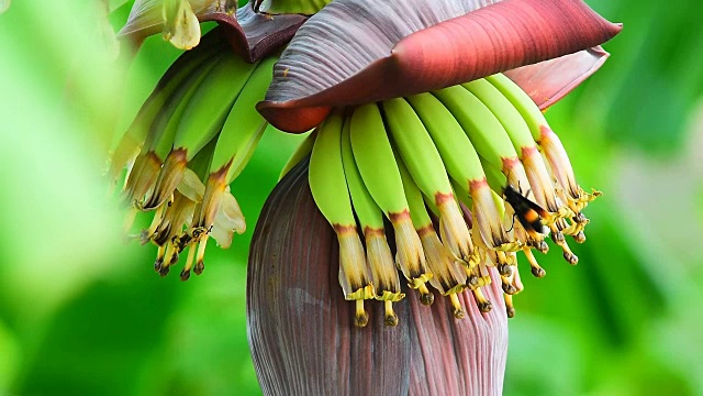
the banana bunch at (x=443, y=194) z distance from camera: 69.9 cm
real distance the unripe banana at (x=339, y=212) to point (x=155, y=63): 17.0 cm
farther from viewpoint the green banana at (x=230, y=158) vs point (x=545, y=78): Point (x=545, y=78)
the unripe banana at (x=339, y=212) z-depth: 70.6 cm
depth reading for point (x=510, y=127): 72.9 cm
point (x=155, y=63) depth from viewpoint: 79.1 cm
